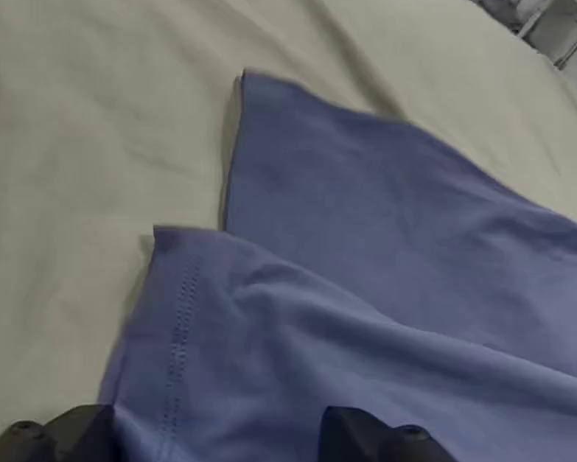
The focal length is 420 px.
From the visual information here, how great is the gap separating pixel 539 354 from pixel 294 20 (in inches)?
11.09

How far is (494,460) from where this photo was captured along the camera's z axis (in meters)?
0.151

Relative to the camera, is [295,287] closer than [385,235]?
Yes

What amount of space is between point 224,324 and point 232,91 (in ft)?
0.434

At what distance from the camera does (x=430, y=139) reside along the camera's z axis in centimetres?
25.3

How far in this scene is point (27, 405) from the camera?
0.095 metres

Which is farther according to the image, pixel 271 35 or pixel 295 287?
pixel 271 35

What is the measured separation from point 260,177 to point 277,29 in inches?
6.28

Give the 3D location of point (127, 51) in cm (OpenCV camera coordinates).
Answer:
(-8.4, -9.7, 19.9)

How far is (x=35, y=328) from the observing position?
108mm

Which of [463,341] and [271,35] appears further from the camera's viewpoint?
[271,35]

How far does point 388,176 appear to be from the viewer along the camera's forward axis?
218 millimetres

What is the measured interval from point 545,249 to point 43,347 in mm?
288

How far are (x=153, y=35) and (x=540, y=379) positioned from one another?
272mm

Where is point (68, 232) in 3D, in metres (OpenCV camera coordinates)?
(-0.075, 0.000, 0.131)

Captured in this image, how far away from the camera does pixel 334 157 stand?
0.208 metres

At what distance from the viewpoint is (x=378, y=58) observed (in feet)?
1.063

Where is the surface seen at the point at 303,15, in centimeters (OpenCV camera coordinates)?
(1.7, -17.5, 31.5)

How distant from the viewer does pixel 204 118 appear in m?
0.191

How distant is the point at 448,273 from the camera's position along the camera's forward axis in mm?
200

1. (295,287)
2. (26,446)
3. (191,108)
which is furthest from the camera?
(191,108)

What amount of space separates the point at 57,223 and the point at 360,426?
116 millimetres

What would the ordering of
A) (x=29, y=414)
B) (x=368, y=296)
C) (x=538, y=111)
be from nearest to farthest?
1. (x=29, y=414)
2. (x=368, y=296)
3. (x=538, y=111)
